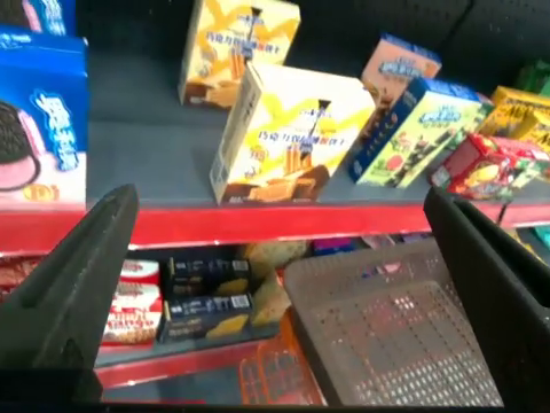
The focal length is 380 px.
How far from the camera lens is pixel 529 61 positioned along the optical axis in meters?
0.80

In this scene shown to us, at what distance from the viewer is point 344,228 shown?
0.47 meters

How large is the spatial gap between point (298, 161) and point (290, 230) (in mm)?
101

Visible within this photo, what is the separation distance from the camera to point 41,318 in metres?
0.07

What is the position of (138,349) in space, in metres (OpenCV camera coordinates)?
(-0.246, 0.255, 0.653)

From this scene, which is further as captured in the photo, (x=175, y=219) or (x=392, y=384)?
(x=392, y=384)

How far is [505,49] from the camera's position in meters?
0.75

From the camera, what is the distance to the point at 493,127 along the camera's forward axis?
0.67m

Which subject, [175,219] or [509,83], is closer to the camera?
[175,219]

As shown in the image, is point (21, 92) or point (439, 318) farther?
point (439, 318)

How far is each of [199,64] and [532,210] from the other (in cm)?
59.1

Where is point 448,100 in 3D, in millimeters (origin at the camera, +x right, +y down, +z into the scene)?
(185, -113, 405)

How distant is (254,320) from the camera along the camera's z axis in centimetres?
78.4

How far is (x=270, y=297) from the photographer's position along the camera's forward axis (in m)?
0.78

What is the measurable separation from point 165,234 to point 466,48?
0.67 m

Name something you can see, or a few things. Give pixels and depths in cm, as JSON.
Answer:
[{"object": "grey cart basket", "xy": [409, 333], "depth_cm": 54.4}, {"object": "yellow box", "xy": [287, 131], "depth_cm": 32.4}]

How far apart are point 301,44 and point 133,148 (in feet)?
1.12

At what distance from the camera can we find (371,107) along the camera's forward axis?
0.34 metres
